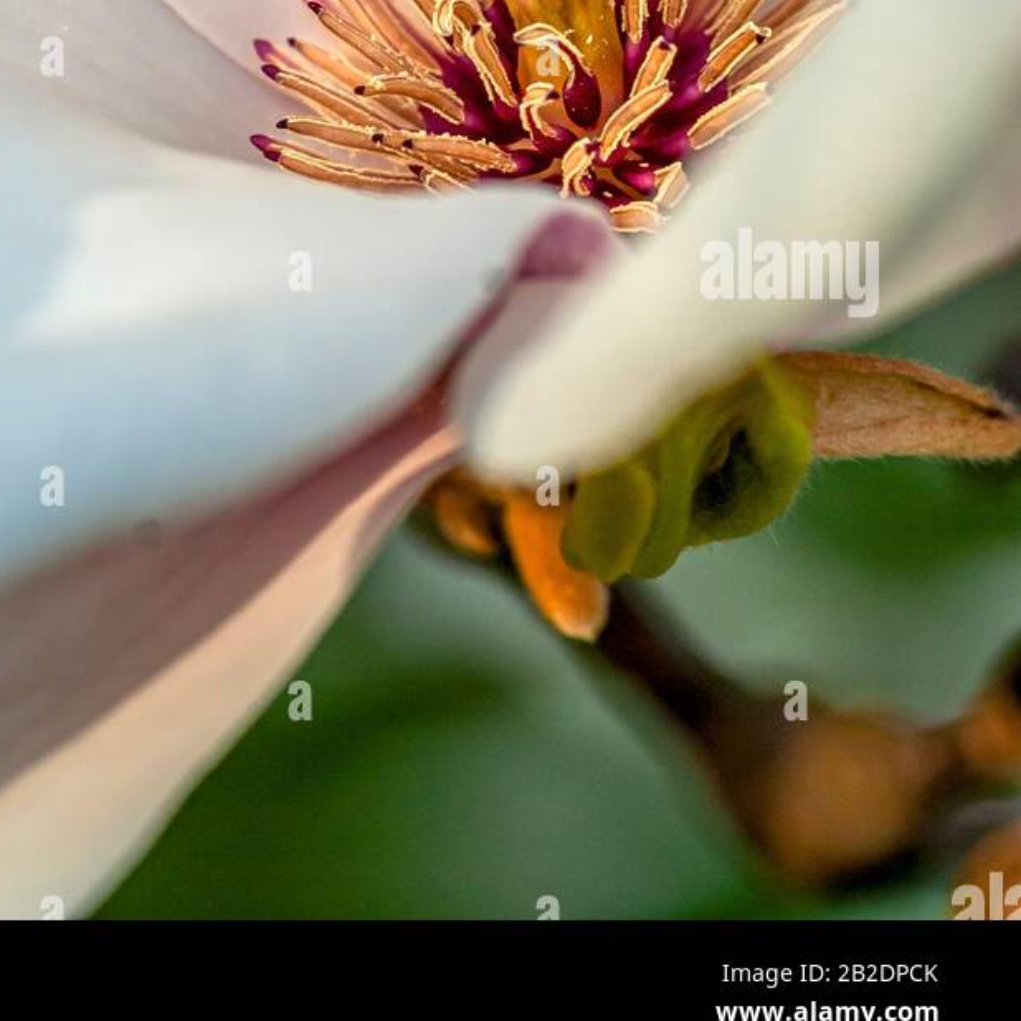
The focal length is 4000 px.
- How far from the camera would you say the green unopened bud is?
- ~6.6 inches
